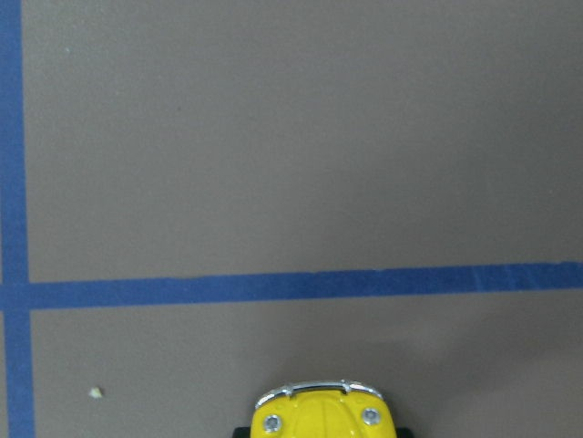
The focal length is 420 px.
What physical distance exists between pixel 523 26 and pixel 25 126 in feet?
0.64

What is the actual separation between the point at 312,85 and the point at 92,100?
0.278 ft

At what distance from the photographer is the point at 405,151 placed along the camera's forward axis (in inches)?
6.32

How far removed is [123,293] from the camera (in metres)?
0.16

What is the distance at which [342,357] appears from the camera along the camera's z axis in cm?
15.9

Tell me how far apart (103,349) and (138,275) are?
0.101ft

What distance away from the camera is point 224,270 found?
0.526 feet

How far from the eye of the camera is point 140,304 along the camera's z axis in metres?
0.16

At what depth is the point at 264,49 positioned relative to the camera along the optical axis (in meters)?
0.16

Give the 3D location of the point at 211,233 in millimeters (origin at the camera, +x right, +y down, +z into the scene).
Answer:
(-30, 5, 161)

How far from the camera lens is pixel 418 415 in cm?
15.9

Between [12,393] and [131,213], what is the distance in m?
0.08

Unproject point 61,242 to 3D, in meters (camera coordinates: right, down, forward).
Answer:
(-0.088, 0.008, 0.161)

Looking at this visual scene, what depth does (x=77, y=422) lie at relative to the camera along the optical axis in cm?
16.0

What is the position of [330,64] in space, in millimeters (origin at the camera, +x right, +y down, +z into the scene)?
(15, -60, 161)

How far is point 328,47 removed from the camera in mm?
161

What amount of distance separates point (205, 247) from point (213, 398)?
57 mm

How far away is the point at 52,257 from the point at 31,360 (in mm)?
40
